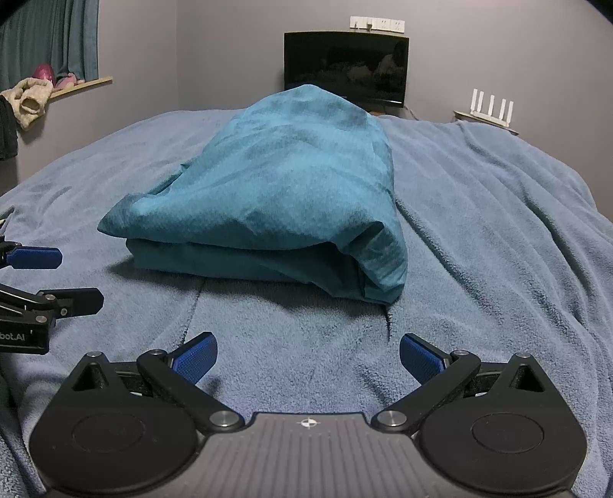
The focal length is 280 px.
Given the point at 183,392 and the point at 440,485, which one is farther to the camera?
the point at 183,392

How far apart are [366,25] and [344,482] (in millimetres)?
2208

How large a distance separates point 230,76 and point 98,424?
7.804 ft

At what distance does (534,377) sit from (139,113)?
112.00 inches

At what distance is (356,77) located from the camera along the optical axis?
5.260 feet

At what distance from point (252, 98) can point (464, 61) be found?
1625 millimetres

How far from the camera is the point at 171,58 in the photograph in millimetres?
1681

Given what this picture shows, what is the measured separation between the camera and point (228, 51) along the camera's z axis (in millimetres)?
1674

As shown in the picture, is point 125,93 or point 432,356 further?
point 125,93

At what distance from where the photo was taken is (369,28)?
1.414m

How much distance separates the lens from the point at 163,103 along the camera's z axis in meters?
1.935

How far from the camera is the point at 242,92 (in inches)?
73.86

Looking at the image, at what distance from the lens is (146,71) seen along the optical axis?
1739mm

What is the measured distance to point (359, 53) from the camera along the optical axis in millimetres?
1492

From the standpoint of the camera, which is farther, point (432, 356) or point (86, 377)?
point (432, 356)

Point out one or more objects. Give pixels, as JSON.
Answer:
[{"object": "blanket", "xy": [498, 230]}, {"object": "window ledge", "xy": [89, 84]}]

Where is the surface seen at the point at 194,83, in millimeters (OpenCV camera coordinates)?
(-937, -1494, 1866)

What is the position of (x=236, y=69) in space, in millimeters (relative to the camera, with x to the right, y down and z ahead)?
(-543, -1496, 1764)
